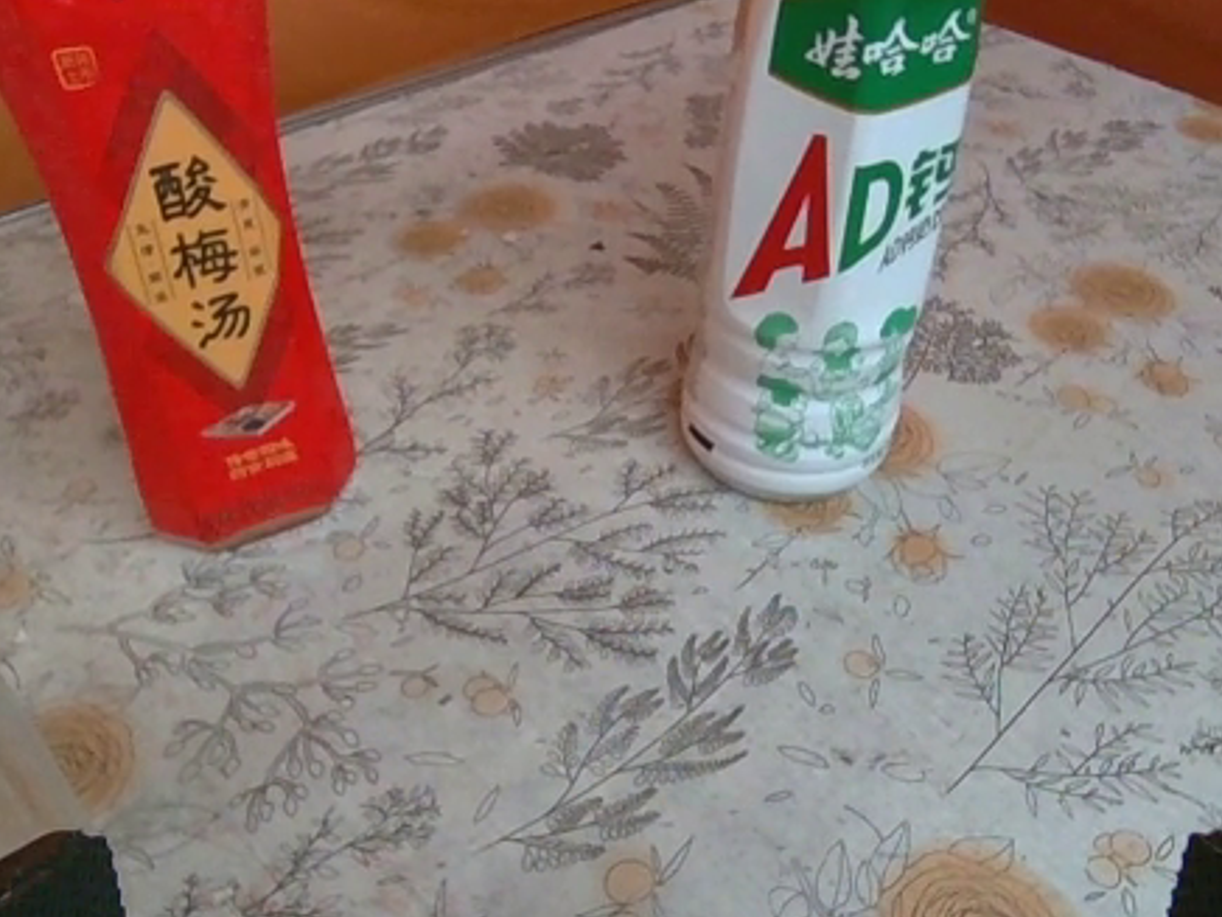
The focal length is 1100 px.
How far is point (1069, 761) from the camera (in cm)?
27.4
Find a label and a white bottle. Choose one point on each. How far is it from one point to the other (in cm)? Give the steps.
Label: pixel (194, 248), depth: about 25.5 cm
White bottle: pixel (861, 9), depth: about 24.2 cm
Difference in the image plane: about 16.1 cm
Depth difference = 25.5 - 24.2 = 1.3 cm
Straight-line distance = sqrt(difference in the image plane^2 + depth difference^2) = sqrt(16.1^2 + 1.3^2) = 16.2 cm
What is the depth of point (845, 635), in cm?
30.2
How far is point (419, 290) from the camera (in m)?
0.417
